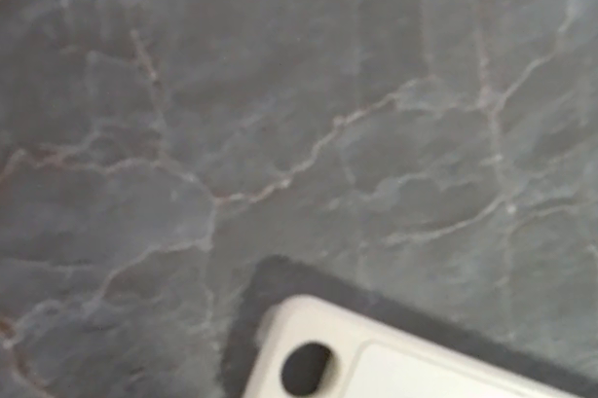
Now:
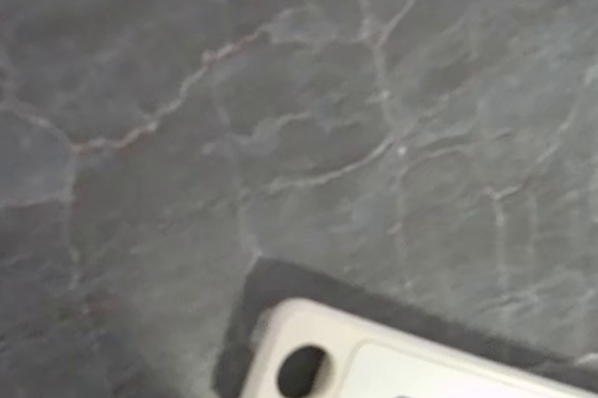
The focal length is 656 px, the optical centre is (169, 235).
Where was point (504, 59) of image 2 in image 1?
out of view
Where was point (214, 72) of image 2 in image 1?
[344, 135]
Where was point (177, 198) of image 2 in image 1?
[304, 247]
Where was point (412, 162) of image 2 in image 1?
[521, 220]
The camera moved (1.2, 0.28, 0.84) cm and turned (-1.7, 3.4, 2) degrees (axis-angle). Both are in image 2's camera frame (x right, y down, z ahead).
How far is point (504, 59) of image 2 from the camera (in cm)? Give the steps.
Match in image 1: out of view, so can't triangulate
Depth by eye ≈ 8.9 cm
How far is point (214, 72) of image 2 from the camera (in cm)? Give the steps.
Match in image 1: (344, 135)
Lens distortion: small, but non-square pixels can throw off triangulation
Depth by eye ≈ 7.9 cm
